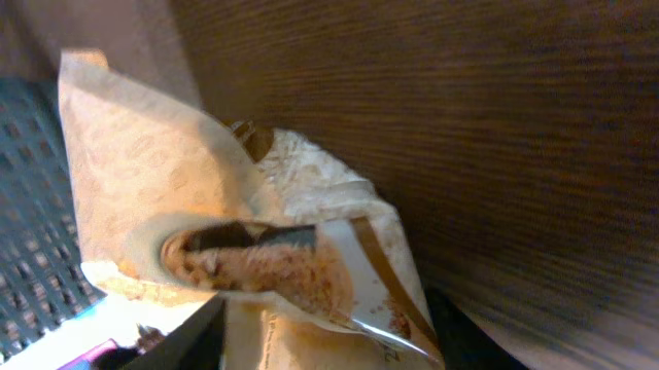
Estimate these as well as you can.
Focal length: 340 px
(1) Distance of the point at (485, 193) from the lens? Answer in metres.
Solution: It's 0.076 metres away.
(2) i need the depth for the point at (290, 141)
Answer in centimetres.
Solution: 11.4 centimetres, roughly.
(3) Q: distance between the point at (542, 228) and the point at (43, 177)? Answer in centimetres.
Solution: I'd say 54.7 centimetres.
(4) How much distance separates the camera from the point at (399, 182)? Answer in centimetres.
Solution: 9.3 centimetres.
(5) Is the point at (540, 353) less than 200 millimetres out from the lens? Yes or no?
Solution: Yes.
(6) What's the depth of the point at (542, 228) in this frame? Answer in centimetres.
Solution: 6.9 centimetres.
